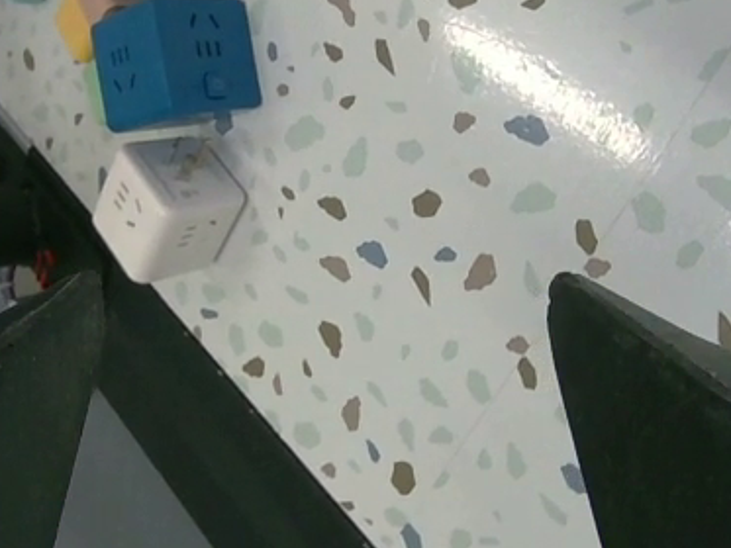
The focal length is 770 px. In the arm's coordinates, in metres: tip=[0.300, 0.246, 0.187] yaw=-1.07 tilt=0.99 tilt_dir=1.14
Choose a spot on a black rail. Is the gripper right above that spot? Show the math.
Black rail: at (259, 484)
Going straight down, the gripper lands at: (656, 197)
Offset right in the image ≈ -0.219 m
Offset up in the image ≈ -0.191 m
Image right, in the arm's axes = (cos(yaw), sin(yaw)) = (cos(-1.07), sin(-1.07)) = (0.480, -0.877)
Image up, in the arm's axes = (-sin(yaw), cos(yaw)) = (0.877, 0.480)
Move = offset right × image right + offset up × image up = -0.219 × (0.480, -0.877) + (-0.191) × (0.877, 0.480) = (-0.273, 0.100) m
New position = tip + move = (0.300, 0.246) + (-0.273, 0.100) = (0.027, 0.346) m
Distance to move = √((-0.273)² + 0.100²) = 0.291 m
Lined up (within 0.02 m)? 0.291 ≥ 0.02, so no
